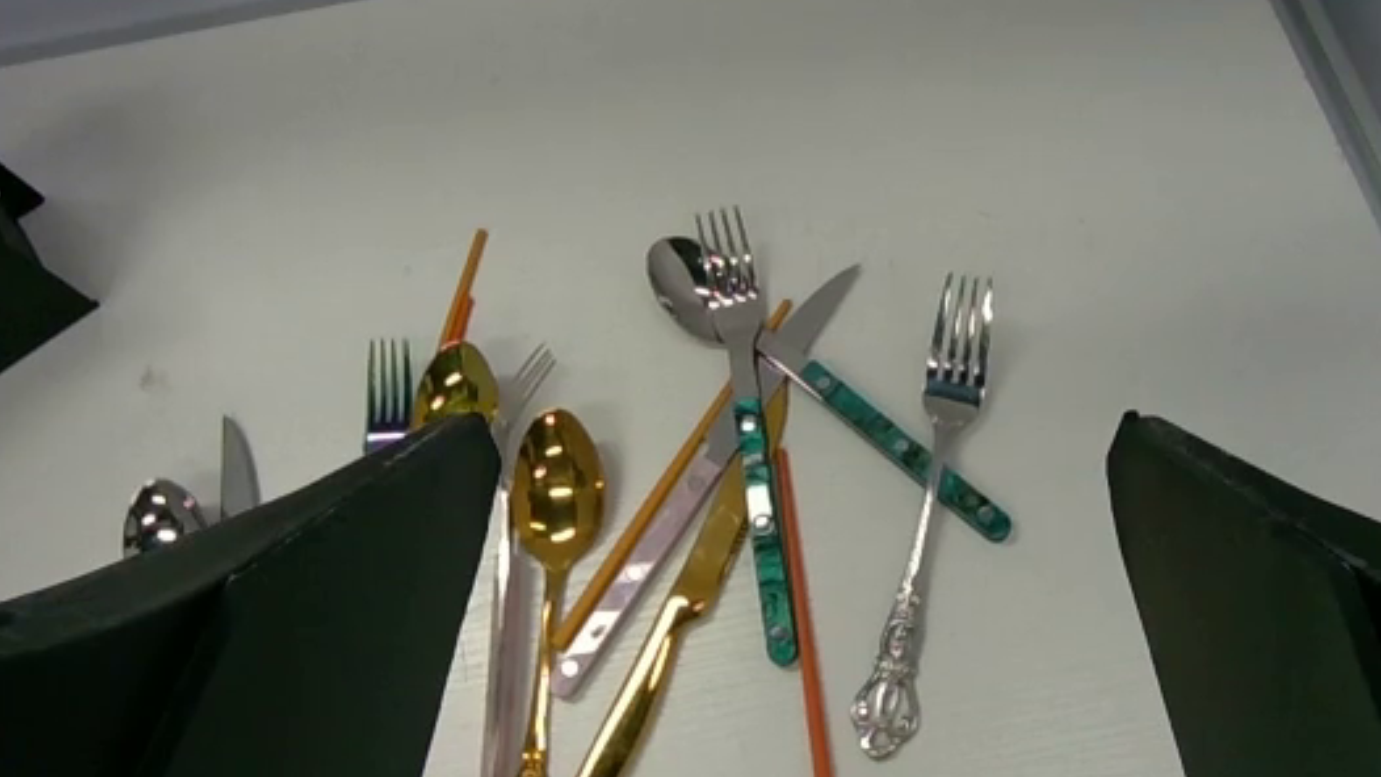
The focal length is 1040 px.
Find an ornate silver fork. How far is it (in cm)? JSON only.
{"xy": [956, 363], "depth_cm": 45.9}
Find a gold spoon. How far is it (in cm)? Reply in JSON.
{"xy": [455, 387], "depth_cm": 46.6}
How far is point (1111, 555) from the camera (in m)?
0.418
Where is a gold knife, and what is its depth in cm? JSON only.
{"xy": [694, 591], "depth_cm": 42.9}
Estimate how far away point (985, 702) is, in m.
0.396
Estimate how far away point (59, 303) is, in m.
0.537
